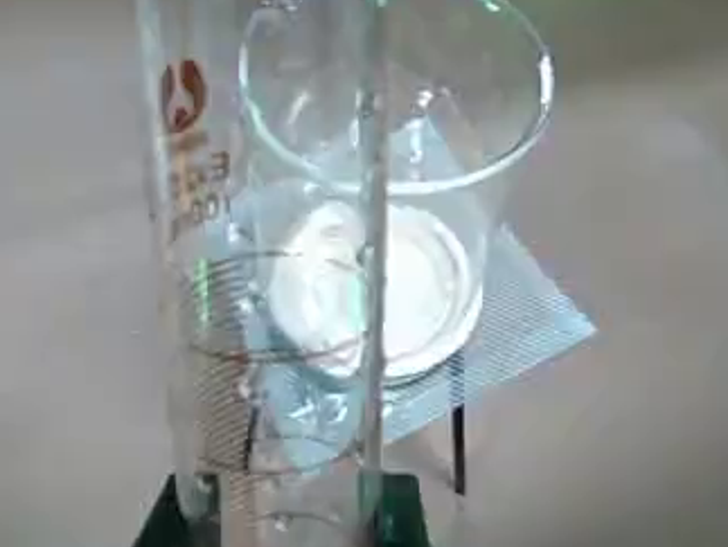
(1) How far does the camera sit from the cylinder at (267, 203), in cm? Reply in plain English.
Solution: I'd estimate 9.9 cm.
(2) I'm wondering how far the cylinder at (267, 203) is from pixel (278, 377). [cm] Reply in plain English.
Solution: Just about 2.3 cm.
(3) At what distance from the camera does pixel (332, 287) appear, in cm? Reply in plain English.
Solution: Roughly 10.4 cm from the viewpoint.
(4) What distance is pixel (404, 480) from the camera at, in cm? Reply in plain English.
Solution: It's 14.5 cm away.
